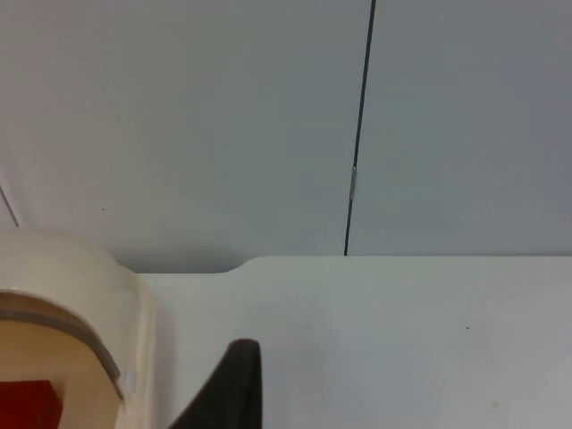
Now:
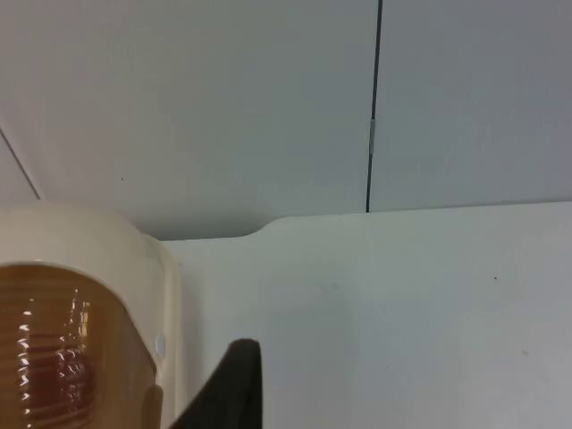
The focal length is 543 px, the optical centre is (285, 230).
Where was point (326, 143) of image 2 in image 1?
[308, 186]
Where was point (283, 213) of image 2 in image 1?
[263, 252]
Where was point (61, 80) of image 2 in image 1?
[50, 111]
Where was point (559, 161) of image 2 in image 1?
[532, 215]
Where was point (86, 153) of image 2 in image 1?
[69, 183]
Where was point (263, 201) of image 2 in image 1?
[243, 239]
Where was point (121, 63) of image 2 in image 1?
[111, 98]
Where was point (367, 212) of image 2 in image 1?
[345, 254]
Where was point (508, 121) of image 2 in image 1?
[485, 174]
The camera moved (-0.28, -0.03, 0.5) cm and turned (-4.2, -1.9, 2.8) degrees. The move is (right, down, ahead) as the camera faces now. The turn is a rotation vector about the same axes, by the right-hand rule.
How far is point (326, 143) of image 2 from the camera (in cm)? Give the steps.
In image 1: (308, 186)
Lens distortion: small
Corrected for the turn = (308, 186) rotated by (4.2, 1.9, -2.8) degrees = (323, 144)
Shift in x = 323 - 326 = -3 px, too small to triangulate
Depth: about 59.8 cm
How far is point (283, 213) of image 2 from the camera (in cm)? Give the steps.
In image 1: (263, 252)
Lens distortion: small
Corrected for the turn = (263, 252) rotated by (4.2, 1.9, -2.8) degrees = (281, 213)
Shift in x = 281 - 283 = -2 px, too small to triangulate
Depth: about 68.4 cm
